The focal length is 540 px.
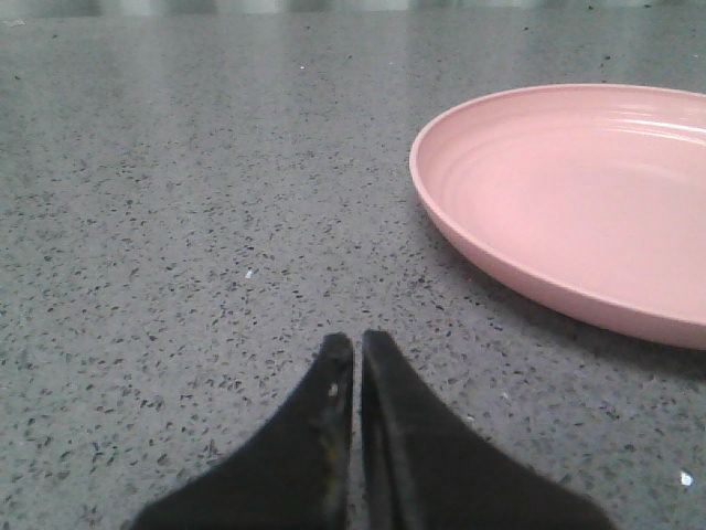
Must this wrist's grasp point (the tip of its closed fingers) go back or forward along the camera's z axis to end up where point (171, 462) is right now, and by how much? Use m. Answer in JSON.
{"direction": "forward", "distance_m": 0.033}

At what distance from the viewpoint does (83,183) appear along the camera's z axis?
0.279 m

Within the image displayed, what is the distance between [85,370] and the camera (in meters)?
0.176

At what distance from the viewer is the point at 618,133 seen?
308 millimetres

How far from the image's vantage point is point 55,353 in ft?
0.598

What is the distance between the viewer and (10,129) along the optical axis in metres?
0.336

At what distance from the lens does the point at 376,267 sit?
0.221 metres

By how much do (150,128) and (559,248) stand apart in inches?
9.84

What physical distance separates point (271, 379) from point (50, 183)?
181 millimetres

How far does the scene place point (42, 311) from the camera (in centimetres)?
19.9

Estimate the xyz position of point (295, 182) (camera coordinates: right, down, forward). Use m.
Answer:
(-0.030, -0.031, 0.281)

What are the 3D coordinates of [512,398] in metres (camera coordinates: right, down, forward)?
(0.049, 0.047, 0.168)

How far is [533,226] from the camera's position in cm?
24.0

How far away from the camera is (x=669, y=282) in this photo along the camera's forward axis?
210 millimetres

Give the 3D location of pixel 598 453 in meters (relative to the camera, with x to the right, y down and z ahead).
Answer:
(0.068, 0.058, 0.152)

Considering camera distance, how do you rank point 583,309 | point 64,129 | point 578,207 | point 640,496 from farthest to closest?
point 64,129 > point 578,207 > point 583,309 > point 640,496

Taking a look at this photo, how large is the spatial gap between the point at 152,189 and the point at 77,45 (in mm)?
309

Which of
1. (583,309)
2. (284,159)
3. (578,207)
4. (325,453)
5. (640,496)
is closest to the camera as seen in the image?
(325,453)

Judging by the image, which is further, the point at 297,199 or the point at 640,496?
the point at 297,199

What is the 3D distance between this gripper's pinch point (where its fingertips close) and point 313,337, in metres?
0.074

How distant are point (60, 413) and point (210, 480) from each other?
126mm

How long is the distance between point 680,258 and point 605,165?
0.268 feet

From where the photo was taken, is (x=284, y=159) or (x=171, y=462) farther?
(x=284, y=159)

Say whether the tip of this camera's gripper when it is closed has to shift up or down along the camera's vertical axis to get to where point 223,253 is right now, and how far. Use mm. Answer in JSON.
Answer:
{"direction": "up", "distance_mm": 29}

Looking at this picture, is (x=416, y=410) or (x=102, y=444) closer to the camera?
(x=416, y=410)

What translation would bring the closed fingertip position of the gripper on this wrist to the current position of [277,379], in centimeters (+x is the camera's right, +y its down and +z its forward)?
(-2.4, 1.0, 5.7)
